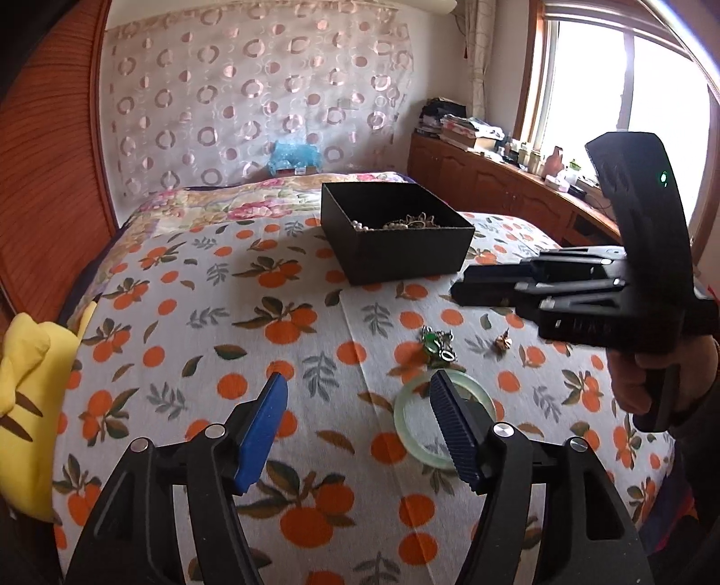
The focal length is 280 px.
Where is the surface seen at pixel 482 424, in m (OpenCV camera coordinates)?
(0.040, 0.039, 0.079)

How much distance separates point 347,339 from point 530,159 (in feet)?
6.09

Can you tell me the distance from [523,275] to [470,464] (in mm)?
145

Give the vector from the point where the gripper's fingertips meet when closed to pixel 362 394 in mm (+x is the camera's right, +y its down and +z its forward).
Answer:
(2, 23, 44)

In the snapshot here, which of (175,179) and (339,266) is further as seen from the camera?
(175,179)

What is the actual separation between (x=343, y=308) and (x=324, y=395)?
0.08 metres

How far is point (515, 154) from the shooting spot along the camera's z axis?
1480 mm

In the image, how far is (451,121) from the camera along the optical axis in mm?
1540

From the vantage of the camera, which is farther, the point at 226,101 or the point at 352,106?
the point at 352,106

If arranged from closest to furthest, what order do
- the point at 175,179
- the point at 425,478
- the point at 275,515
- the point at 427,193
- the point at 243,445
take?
the point at 243,445 < the point at 275,515 < the point at 425,478 < the point at 427,193 < the point at 175,179

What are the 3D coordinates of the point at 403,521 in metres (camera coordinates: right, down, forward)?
(0.024, 0.116, 0.115)

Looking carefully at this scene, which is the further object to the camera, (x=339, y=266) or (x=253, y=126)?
(x=253, y=126)

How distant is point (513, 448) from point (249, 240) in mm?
313

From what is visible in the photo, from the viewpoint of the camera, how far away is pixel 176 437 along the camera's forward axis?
13.1 centimetres

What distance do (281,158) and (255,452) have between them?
2.10 m

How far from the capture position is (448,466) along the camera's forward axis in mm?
140

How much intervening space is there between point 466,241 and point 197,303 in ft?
0.87

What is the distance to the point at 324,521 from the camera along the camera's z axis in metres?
0.11

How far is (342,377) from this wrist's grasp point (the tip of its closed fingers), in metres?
0.05

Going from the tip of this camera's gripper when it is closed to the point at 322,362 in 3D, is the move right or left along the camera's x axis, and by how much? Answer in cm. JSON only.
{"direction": "left", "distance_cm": 2.5}

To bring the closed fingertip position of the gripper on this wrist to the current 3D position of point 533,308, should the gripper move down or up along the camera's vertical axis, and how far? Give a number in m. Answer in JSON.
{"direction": "up", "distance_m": 0.034}

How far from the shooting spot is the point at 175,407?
0.14 metres

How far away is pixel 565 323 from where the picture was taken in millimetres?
101

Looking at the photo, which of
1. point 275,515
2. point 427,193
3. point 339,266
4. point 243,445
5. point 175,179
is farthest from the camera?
point 175,179

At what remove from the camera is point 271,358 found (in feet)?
0.61

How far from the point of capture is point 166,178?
1.50m

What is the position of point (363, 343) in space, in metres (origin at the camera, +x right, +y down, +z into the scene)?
(0.003, 0.028, 0.206)
